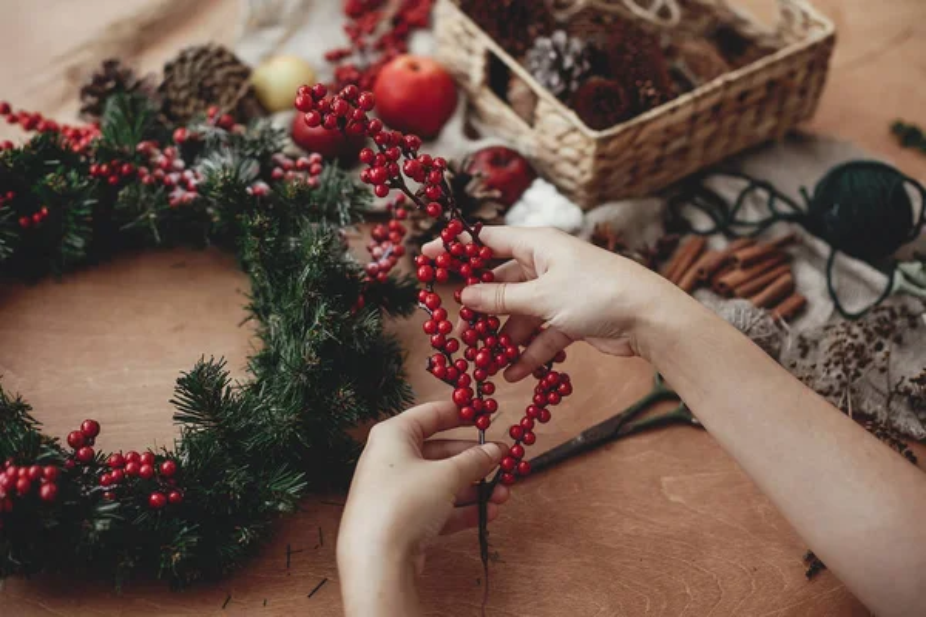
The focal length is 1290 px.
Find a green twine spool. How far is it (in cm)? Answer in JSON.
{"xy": [865, 210], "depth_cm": 96.4}
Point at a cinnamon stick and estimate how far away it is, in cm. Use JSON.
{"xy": [746, 275], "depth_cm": 97.6}
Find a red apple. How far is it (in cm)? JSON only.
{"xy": [415, 96], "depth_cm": 104.9}
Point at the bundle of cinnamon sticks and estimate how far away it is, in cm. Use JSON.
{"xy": [740, 272], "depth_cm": 97.7}
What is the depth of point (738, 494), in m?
0.87
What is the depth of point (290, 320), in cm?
84.5
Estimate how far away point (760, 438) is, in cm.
76.3
